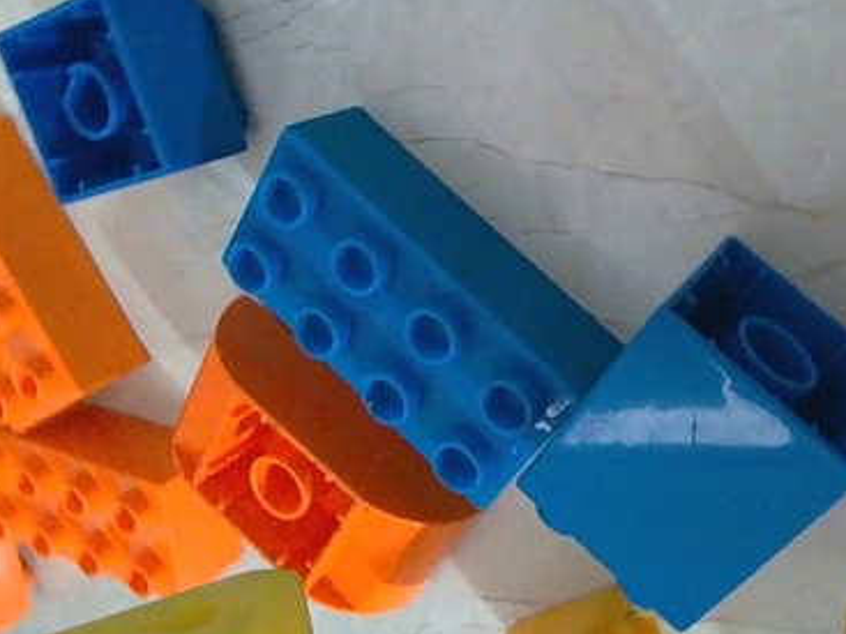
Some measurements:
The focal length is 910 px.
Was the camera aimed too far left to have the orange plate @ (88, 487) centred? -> no
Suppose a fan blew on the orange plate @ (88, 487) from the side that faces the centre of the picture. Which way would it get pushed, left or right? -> left
